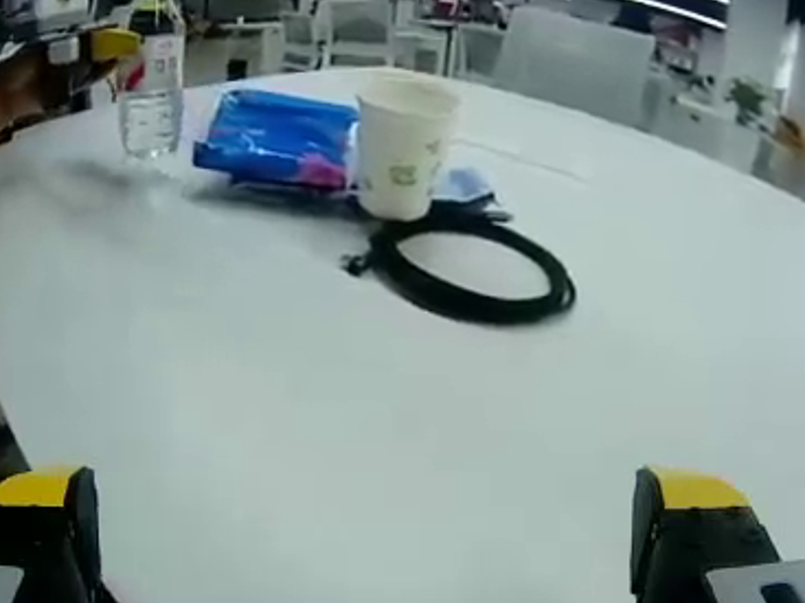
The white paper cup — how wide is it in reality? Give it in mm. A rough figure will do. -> A grasp on the white paper cup requires a jaw opening of about 58 millimetres.
